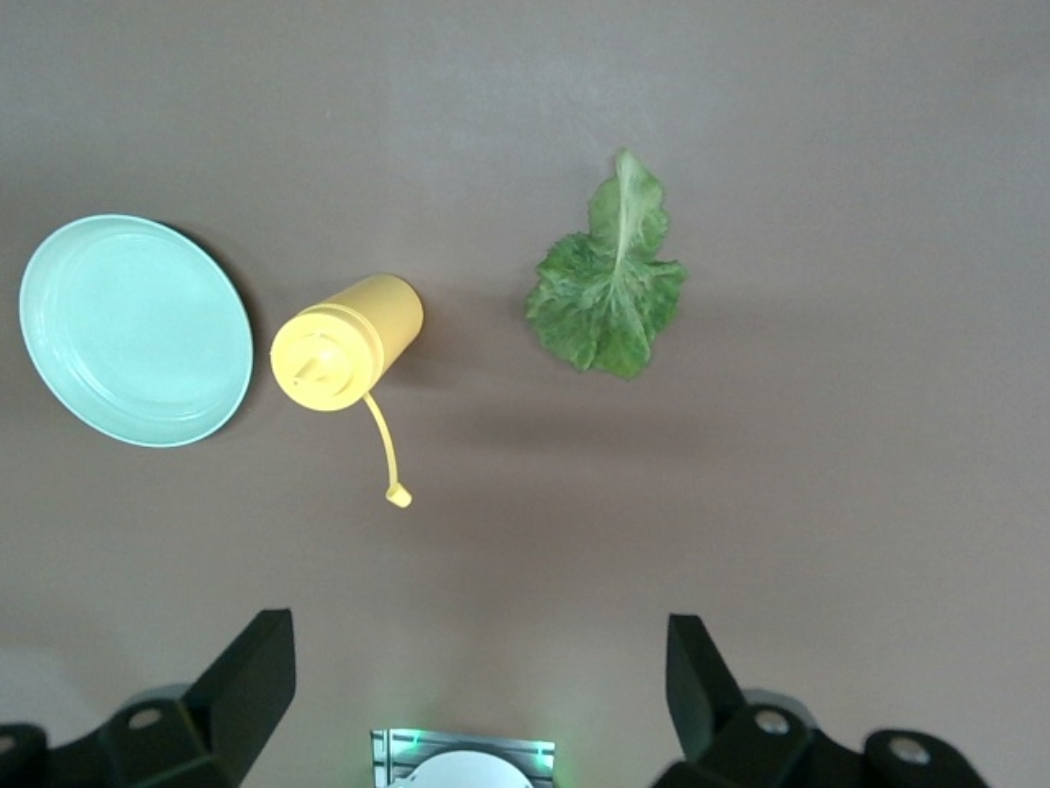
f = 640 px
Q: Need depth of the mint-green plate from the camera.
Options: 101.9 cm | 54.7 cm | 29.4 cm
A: 54.7 cm
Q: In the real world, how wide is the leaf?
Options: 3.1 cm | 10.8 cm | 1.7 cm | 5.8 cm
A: 10.8 cm
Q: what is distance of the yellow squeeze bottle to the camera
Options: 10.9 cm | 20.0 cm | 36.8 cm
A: 36.8 cm
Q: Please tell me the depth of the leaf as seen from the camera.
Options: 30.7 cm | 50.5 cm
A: 50.5 cm
